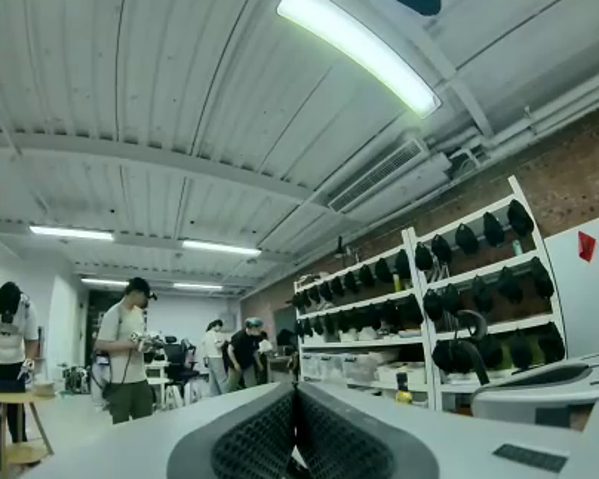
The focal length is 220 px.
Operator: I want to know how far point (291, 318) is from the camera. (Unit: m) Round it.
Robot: ~4.21 m.
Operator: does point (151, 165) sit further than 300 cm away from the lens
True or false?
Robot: False.
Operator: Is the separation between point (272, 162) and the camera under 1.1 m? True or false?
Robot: False.
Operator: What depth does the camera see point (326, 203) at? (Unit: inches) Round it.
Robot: ~121 in.
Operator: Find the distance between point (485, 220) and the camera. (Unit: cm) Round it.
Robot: ~146 cm.
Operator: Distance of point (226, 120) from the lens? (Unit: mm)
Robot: ~1924 mm.
